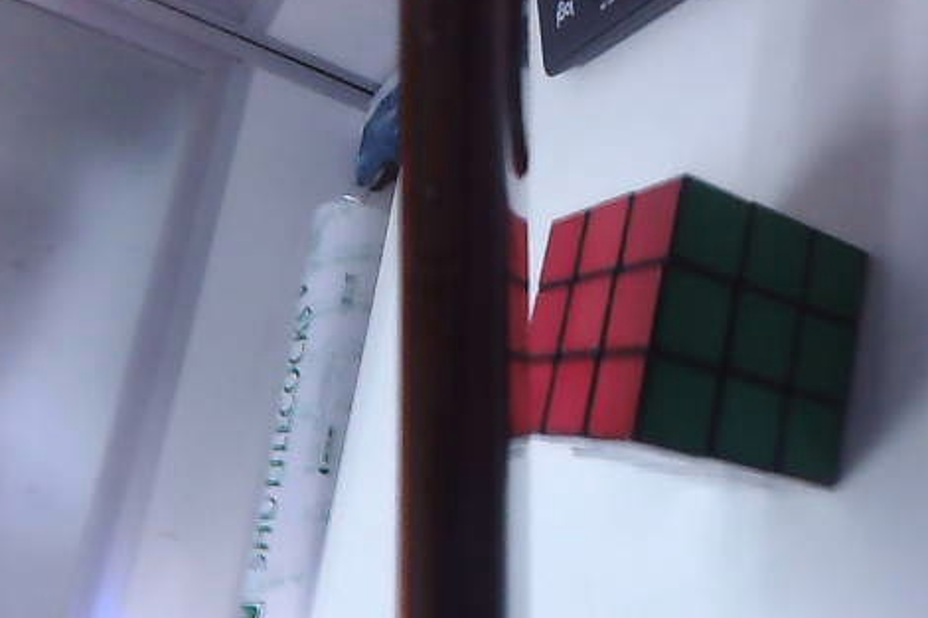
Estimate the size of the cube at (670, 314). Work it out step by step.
True size ≈ 7.5 cm
Edge pixels: (540, 291), (855, 348)
Apparent size = √((855 − 540)² + (348 − 291)²) = 320 px
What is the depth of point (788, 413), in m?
0.199
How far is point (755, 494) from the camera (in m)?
0.236
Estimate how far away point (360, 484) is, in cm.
49.9
